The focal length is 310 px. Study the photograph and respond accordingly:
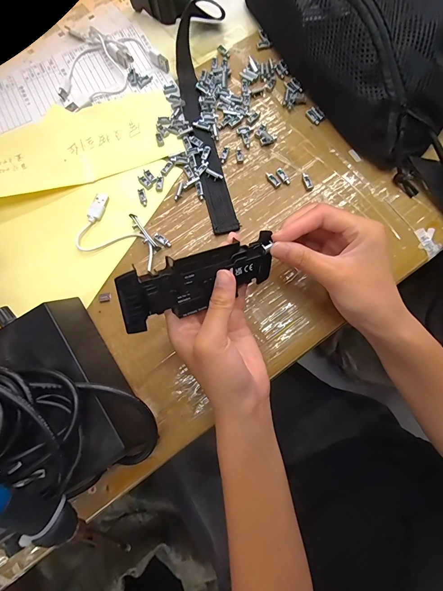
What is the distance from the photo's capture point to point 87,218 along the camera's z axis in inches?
11.82

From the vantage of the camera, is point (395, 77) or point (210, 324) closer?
point (210, 324)

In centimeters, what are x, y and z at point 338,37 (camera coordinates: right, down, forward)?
(10.4, -22.8, 27.1)

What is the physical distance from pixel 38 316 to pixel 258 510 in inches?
8.64

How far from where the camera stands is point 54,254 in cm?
29.2

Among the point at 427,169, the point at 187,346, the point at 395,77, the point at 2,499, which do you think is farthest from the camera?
the point at 427,169

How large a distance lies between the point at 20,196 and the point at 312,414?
44.8cm

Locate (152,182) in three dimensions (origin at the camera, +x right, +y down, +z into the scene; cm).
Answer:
(-7.0, -11.4, 30.9)

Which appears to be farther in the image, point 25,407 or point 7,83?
point 7,83

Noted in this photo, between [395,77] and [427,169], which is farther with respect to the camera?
[427,169]

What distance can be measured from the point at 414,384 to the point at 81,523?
27.2cm

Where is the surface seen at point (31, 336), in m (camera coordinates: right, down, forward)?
(-0.137, 0.030, 0.221)

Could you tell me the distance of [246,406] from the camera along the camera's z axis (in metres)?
0.217

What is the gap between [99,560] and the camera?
0.689 metres

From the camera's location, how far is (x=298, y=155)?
12.42 inches

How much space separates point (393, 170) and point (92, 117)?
318 millimetres

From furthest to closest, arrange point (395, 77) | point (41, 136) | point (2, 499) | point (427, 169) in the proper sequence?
1. point (41, 136)
2. point (427, 169)
3. point (395, 77)
4. point (2, 499)

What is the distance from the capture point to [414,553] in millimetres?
286

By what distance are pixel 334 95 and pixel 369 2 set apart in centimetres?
6.7

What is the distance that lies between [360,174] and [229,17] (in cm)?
24.8

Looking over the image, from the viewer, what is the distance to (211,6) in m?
0.343

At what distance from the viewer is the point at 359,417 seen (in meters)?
0.438

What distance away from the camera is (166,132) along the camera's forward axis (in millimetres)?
324
